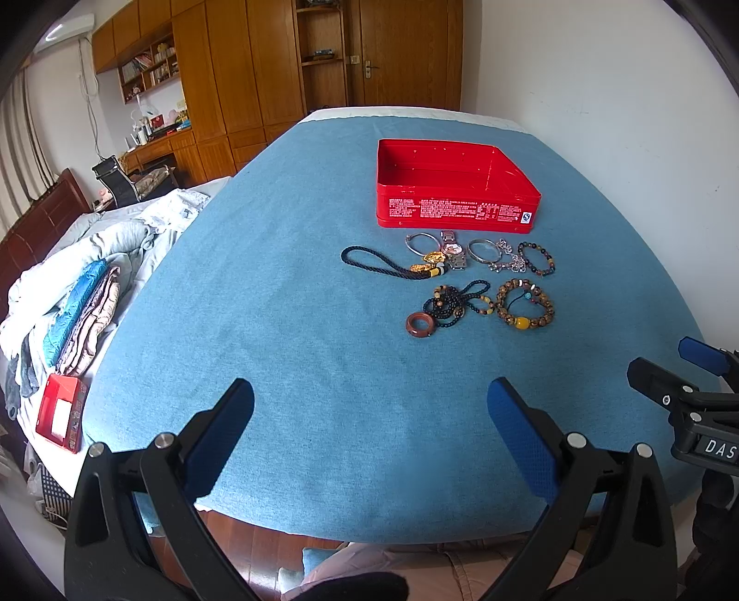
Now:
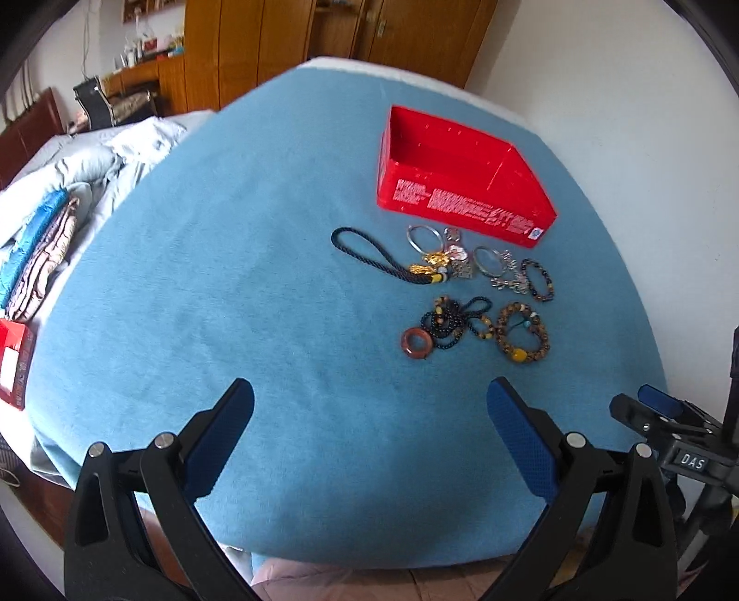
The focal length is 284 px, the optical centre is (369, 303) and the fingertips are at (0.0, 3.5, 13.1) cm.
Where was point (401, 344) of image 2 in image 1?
[406, 327]
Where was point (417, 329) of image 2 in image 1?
[420, 314]
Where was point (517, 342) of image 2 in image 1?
[520, 312]
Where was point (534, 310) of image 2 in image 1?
[534, 283]
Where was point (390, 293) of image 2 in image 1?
[394, 290]
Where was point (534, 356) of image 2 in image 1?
[538, 322]
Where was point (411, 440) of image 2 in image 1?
[422, 406]
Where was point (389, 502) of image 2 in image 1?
[406, 468]
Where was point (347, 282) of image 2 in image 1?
[356, 287]
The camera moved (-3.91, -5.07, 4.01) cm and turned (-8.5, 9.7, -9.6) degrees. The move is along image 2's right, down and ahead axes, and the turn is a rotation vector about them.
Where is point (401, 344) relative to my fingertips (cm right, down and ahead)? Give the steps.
Match in image 1: (406, 327)
Lens distortion: small
Without the rotation = (406, 327) rotated by (8.5, -9.7, 9.6) degrees = (357, 287)
Parallax in y = 287 - 344 = -57 px
Pixels from centre = 287 - 303 = -16 px
Depth = (focal length * move down - pixels from centre * move ahead) / parallax = (284 * (-5.07) - (-16) * 4.01) / (-57) = (-1439.88 - (-64.16)) / (-57) = -1375.72 / (-57) = 24.1 cm
Right of the camera = (x - centre x) * depth / focal length = (401 - 369) * 24.1 / 284 = 2.7 cm
Down from the camera = (y - centre y) * depth / focal length = (344 - 303) * 24.1 / 284 = 3.5 cm
Offset = (right, down, depth) - fingertips = (2.7, 3.5, 24.1) - (0.0, 3.5, 13.1) = (2.7, 0.0, 11.0) cm
Would the fingertips close on that exact spot? no
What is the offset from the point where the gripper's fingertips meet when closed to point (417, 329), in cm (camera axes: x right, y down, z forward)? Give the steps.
Match in image 1: (420, 314)
Lens distortion: small
Without the rotation = (420, 314) rotated by (8.5, -9.7, 9.6) degrees = (373, 276)
Parallax in y = 276 - 329 = -53 px
Pixels from centre = 276 - 303 = -27 px
Depth = (focal length * move down - pixels from centre * move ahead) / parallax = (284 * (-5.07) - (-27) * 4.01) / (-53) = (-1439.88 - (-108.27)) / (-53) = -1331.61 / (-53) = 25.1 cm
Right of the camera = (x - centre x) * depth / focal length = (417 - 369) * 25.1 / 284 = 4.2 cm
Down from the camera = (y - centre y) * depth / focal length = (329 - 303) * 25.1 / 284 = 2.3 cm
Offset = (right, down, depth) - fingertips = (4.2, 2.3, 25.1) - (0.0, 3.5, 13.1) = (4.2, -1.2, 12.0) cm
Would the fingertips close on that exact spot? no
